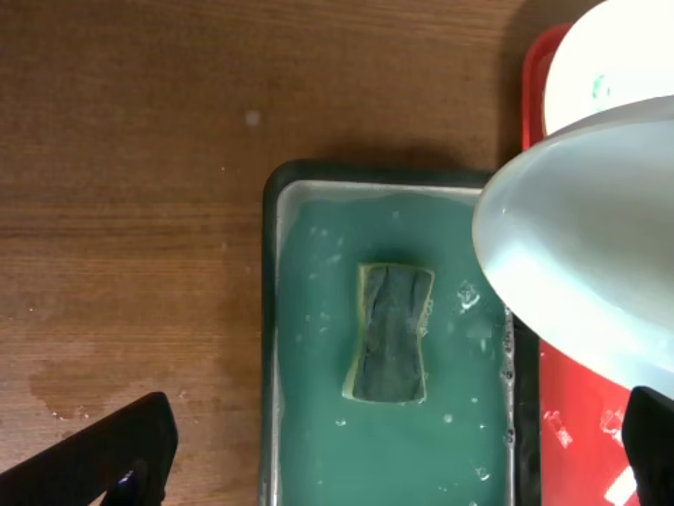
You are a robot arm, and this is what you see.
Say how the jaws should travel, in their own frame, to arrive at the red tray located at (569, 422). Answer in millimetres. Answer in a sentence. Using the gripper's own axes, the move from the fingertips to the red tray located at (569, 422) is 130 mm to the right, 203 mm down and 192 mm forward.
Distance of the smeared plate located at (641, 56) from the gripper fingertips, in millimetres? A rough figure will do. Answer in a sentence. The Euclidean distance from the gripper fingertips to the smeared plate is 412 mm.
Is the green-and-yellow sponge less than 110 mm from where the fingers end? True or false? False
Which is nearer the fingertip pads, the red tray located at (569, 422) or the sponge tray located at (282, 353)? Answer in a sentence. Relative to the fingertips, the closer of the red tray located at (569, 422) and the sponge tray located at (282, 353) is the sponge tray.
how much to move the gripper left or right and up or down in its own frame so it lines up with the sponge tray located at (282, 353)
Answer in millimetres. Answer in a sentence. To center the sponge tray located at (282, 353) on the tool axis, the gripper moves 82 mm to the left and 126 mm down.
